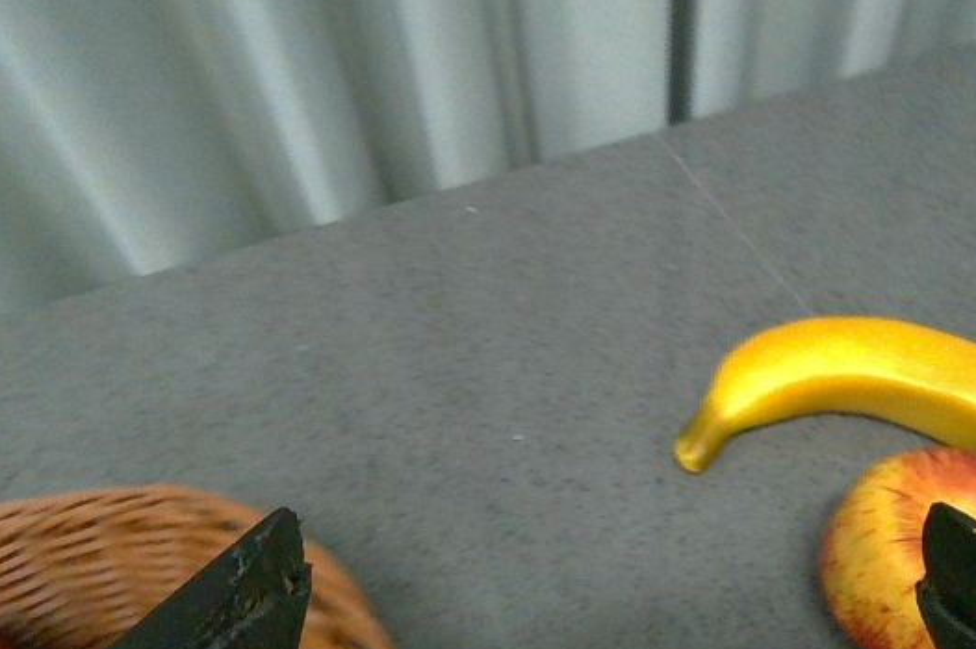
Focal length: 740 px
The red apple seen at (871, 549) is positioned to the gripper's right.
To be in line with the brown wicker basket seen at (58, 573), the fingertips should slide 6.5 inches to the left.
The gripper's remaining advance to be level with the yellow banana seen at (924, 379) is 6.8 inches.
